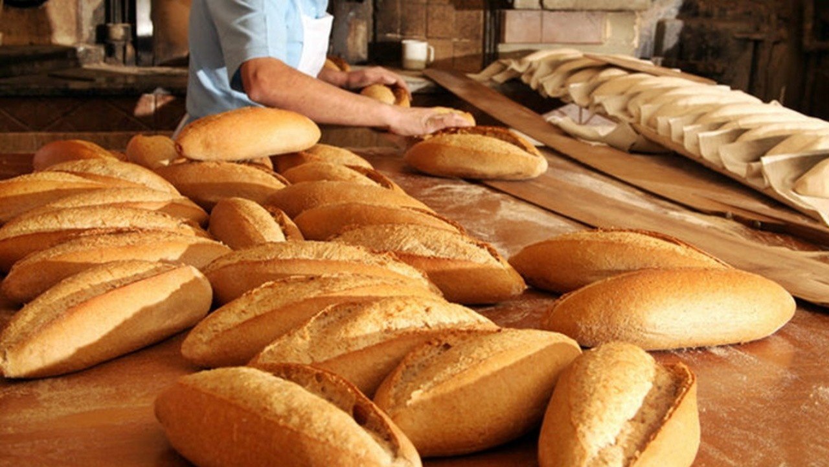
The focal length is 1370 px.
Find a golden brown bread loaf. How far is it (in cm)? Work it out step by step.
Location: (281, 314)
Endpoints: (181, 346), (418, 284)
Span in pixels = sqrt((418 - 181)**2 + (346 - 284)**2) = 245 px
Actual span ~ 25.0 cm
Distance = focal length * actual span / span in pixels = 1370 * 25.0 / 245 = 139.8 cm
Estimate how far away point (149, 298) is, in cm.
143.0
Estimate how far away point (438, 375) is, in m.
1.306
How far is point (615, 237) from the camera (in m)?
1.570
